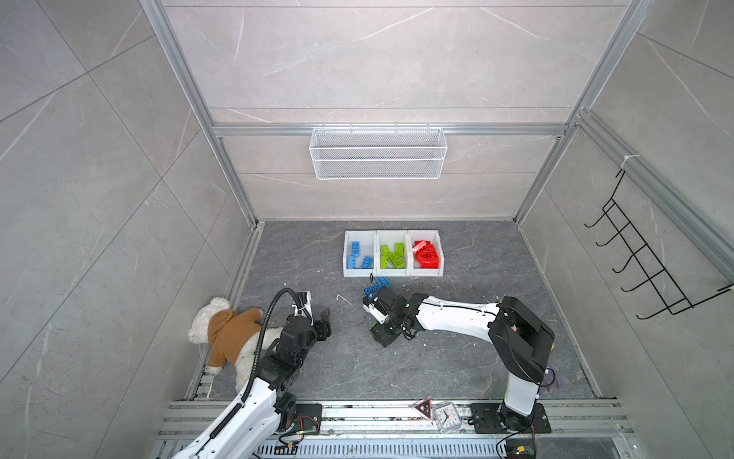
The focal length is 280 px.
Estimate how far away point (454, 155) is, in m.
1.03
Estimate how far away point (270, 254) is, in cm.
111.8
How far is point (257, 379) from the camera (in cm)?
57.3
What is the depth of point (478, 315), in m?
0.53
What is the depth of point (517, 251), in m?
1.13
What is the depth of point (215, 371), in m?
0.81
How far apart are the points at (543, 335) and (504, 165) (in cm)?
75.6
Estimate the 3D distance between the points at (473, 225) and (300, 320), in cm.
87.0
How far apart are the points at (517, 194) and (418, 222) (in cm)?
42.9
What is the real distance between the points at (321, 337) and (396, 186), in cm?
66.0
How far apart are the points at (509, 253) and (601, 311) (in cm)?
35.4
